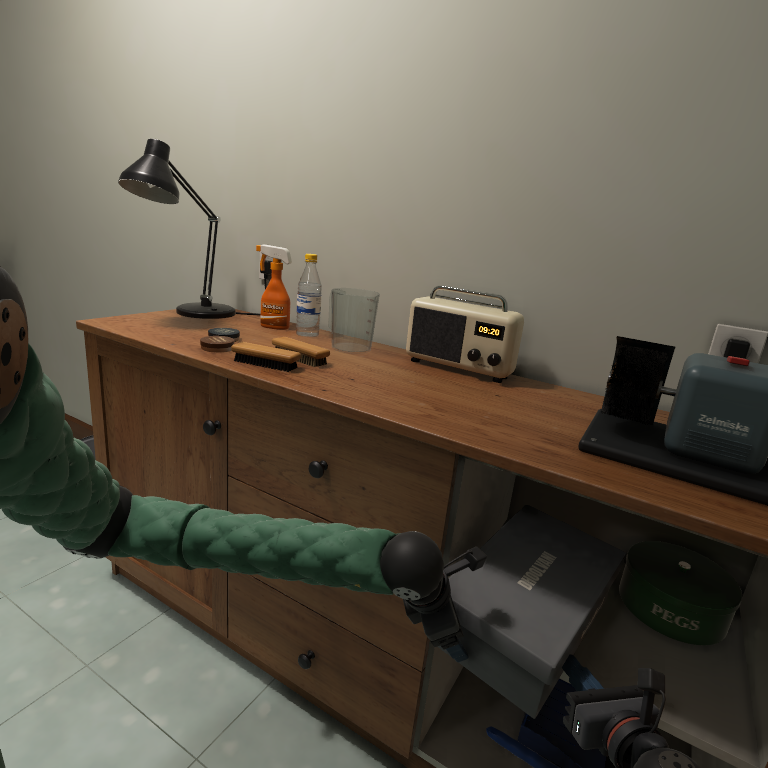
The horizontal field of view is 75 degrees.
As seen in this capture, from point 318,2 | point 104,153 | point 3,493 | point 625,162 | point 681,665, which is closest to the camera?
point 3,493

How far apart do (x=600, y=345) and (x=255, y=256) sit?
1.04 meters

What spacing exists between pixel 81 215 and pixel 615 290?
1970 millimetres

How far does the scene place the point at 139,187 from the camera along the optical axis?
126.4cm

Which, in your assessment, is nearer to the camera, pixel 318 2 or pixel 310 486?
pixel 310 486

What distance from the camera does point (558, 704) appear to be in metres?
1.18

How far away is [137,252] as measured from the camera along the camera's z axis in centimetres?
185.7

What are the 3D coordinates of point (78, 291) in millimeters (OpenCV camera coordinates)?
(-1281, -388, 2112)

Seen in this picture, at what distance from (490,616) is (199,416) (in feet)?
2.48

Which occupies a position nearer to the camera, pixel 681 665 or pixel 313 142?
pixel 681 665

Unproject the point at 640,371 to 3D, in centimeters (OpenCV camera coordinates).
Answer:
(40.5, -2.0, 79.5)

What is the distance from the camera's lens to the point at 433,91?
1.17m

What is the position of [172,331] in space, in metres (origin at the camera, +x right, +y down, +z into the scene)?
(-0.539, -0.134, 1.283)

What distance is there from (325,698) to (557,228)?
116.8 cm

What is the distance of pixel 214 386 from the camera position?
1.09m

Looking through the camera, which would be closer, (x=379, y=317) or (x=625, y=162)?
(x=625, y=162)

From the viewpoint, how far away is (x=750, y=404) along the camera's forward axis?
2.297 ft

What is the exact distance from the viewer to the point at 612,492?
69.5 centimetres

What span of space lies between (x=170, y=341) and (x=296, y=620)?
0.70 meters

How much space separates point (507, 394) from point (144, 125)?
1.52 m

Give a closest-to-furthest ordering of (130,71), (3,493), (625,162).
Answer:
(3,493), (625,162), (130,71)

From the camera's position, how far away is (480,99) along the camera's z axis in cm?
112.5

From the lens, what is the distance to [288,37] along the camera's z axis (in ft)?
4.39
